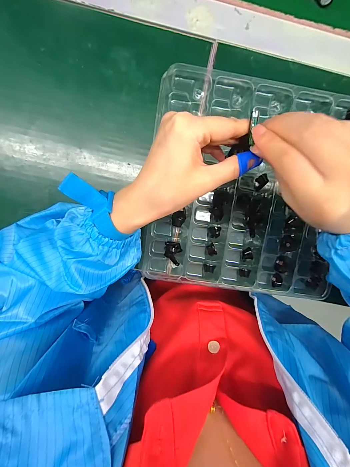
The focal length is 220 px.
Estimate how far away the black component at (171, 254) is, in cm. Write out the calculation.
Endpoints: (175, 241), (175, 266)
Real span ≈ 3.1 cm
Span in pixels = 266 - 241 = 25 px
Depth = focal length × real span / span in pixels = 220 × 3.1 / 25 = 27.3 cm
